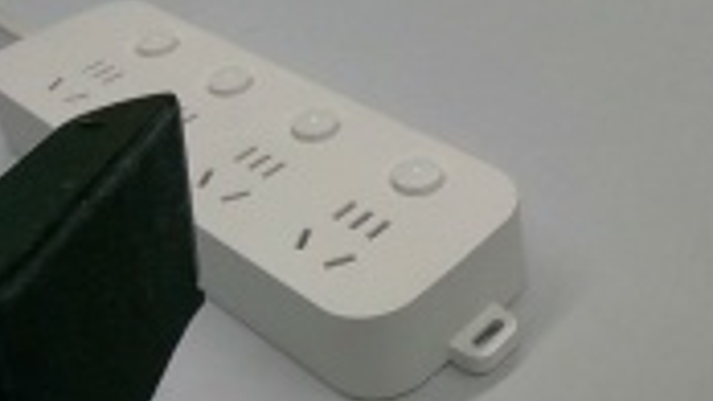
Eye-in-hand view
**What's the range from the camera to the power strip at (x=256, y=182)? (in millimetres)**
That's 260 millimetres.

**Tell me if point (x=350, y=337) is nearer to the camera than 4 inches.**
no

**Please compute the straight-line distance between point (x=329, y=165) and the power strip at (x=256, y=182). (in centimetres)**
That's roughly 2.1 centimetres.

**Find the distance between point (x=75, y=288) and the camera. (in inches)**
About 3.2 inches.

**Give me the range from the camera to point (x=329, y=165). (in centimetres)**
26.1 centimetres or so.

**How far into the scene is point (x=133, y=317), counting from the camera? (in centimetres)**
The depth is 9.2 centimetres.

